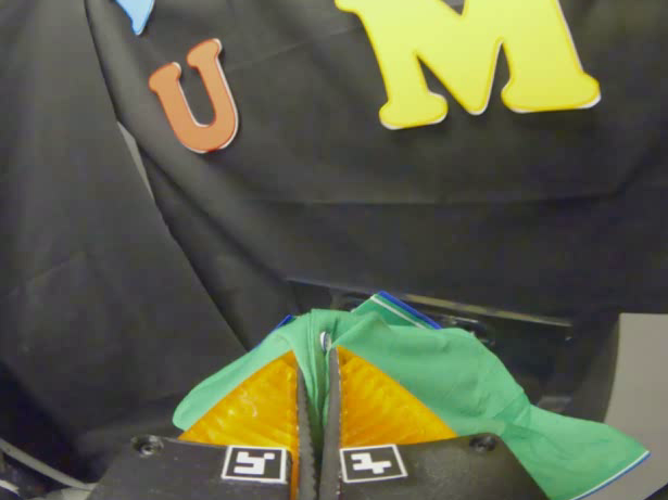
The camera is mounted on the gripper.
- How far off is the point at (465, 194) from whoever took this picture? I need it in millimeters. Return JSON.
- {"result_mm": 595}
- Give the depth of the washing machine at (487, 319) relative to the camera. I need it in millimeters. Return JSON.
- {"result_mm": 798}
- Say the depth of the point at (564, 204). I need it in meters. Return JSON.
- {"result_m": 0.512}
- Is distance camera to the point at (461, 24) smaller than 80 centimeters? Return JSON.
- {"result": true}
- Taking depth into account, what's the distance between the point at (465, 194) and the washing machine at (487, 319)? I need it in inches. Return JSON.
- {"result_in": 15.8}
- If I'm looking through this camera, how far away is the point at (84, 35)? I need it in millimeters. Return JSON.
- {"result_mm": 753}
